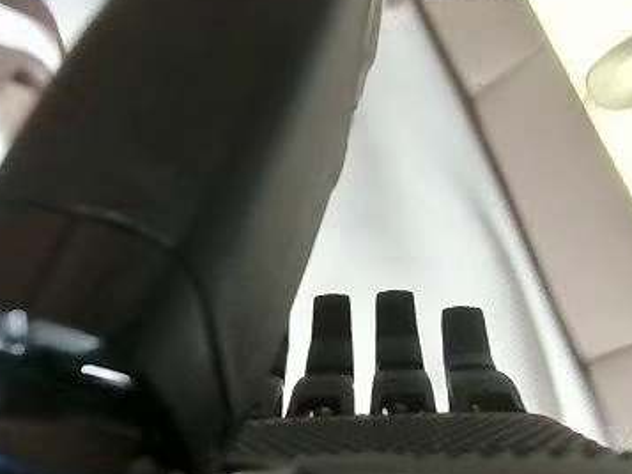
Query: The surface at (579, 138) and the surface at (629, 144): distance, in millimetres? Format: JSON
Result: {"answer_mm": 160}
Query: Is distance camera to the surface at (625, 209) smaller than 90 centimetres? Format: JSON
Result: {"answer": true}
